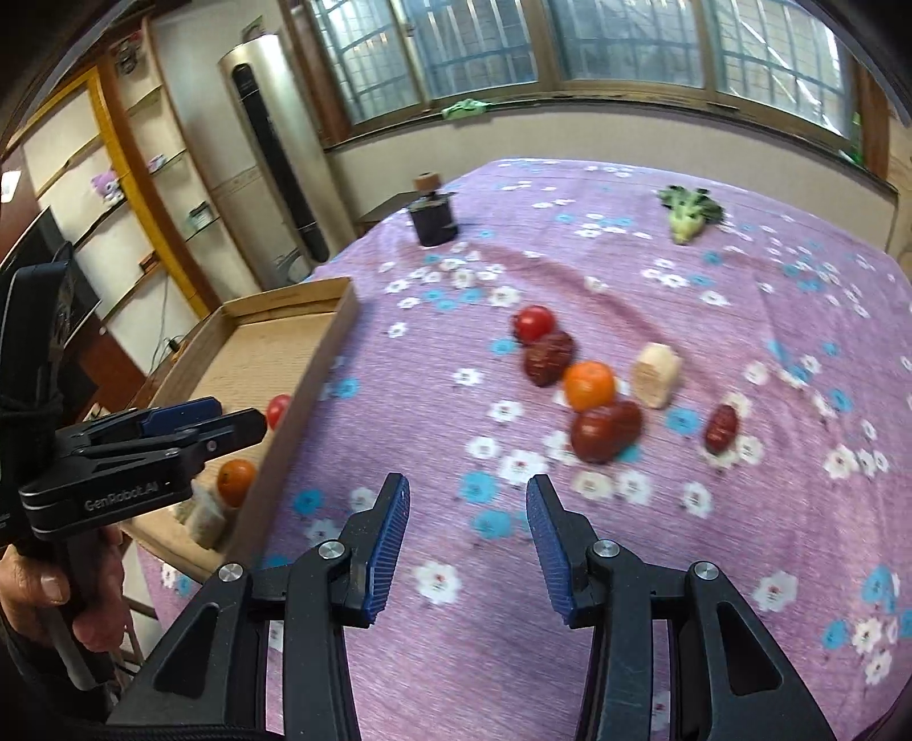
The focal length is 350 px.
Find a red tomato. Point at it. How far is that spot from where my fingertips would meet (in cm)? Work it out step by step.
Where the fingertips would meet: pixel (468, 489), depth ≈ 12.9 cm
Red tomato: pixel (533, 322), depth ≈ 24.5 cm
Ahead = object depth − fingertip depth = 24.5 − 12.9 = 11.6 cm
Right of the fingertips ≈ 4.8 cm
Down from the fingertips ≈ -8.6 cm
Total distance = √(ahead² + right² + down²) = √(11.6² + 4.8² + (-8.6)²) = 15.2 cm
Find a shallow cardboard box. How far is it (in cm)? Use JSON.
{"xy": [271, 343], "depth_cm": 34.3}
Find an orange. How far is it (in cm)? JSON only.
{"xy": [587, 382], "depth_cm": 19.8}
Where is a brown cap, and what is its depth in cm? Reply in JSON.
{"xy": [428, 181], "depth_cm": 37.5}
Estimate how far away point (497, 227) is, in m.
0.417
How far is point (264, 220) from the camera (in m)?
1.706
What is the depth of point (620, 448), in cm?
18.0
